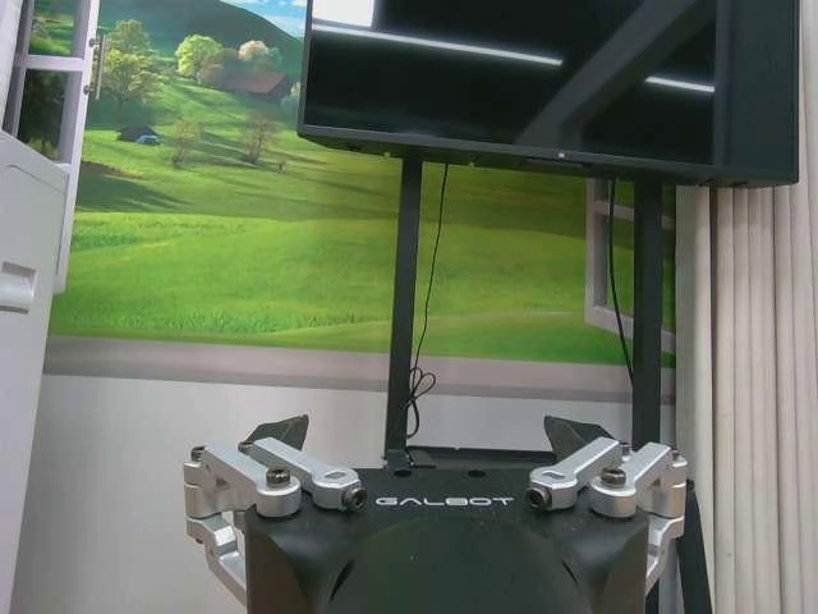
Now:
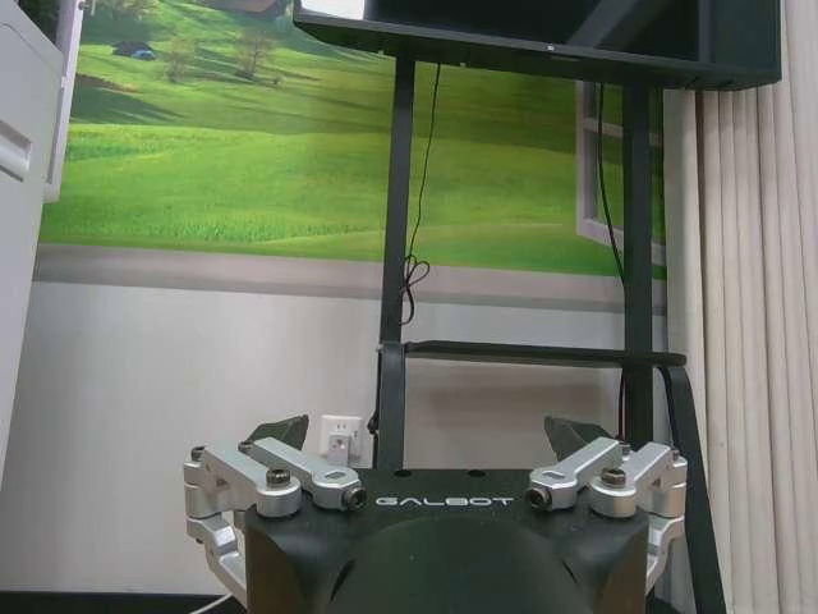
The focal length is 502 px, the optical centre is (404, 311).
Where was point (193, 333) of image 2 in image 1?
[199, 426]
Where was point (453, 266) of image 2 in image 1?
[459, 357]
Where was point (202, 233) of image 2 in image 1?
[207, 324]
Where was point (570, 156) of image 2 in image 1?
[580, 241]
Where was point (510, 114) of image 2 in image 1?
[519, 197]
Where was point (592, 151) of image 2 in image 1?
[602, 236]
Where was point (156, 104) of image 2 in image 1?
[161, 191]
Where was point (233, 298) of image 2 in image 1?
[238, 391]
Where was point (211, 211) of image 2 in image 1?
[216, 302]
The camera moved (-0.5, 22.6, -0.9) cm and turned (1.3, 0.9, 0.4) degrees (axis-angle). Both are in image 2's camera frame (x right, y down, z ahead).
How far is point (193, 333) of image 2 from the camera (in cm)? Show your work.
In image 1: (199, 426)
Lens distortion: small
Without the rotation = (199, 426) rotated by (-1.3, -0.9, -0.4) degrees = (189, 440)
Parallax in y = 440 - 333 = 107 px
Pixels from centre = 440 - 311 = 129 px
Depth = (focal length * move down - pixels from centre * move ahead) / parallax = (502 * 22.6 - 129 * (-0.9)) / 107 = (11345.2 - (-116.1)) / 107 = 11461.3 / 107 = 107.1 cm
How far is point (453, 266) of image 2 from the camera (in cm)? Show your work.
In image 1: (459, 357)
Lens distortion: small
Without the rotation = (459, 357) rotated by (-1.3, -0.9, -0.4) degrees = (452, 368)
Parallax in y = 368 - 266 = 102 px
Pixels from centre = 368 - 311 = 57 px
Depth = (focal length * move down - pixels from centre * move ahead) / parallax = (502 * 22.6 - 57 * (-0.9)) / 102 = (11345.2 - (-51.3)) / 102 = 11396.5 / 102 = 111.7 cm
